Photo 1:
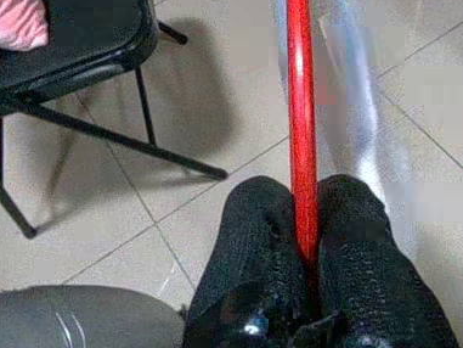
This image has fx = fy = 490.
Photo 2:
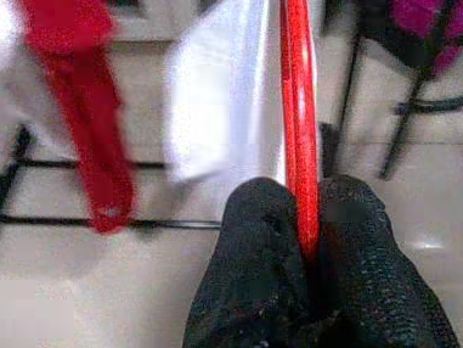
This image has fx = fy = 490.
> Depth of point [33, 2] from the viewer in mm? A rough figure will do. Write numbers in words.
four hundred eight millimetres
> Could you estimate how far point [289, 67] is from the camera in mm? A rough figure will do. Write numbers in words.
eighty-seven millimetres
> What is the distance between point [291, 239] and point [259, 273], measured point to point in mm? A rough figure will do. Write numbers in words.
ten millimetres
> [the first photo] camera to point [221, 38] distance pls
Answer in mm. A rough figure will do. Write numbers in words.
one thousand one hundred ninety-one millimetres
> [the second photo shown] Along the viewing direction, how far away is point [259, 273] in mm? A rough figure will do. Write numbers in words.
sixty-four millimetres
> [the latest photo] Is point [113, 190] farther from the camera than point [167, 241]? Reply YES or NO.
NO
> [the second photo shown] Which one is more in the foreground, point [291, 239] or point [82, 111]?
point [291, 239]
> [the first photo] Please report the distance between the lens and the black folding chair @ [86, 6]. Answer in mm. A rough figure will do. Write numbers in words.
seven hundred ninety-nine millimetres
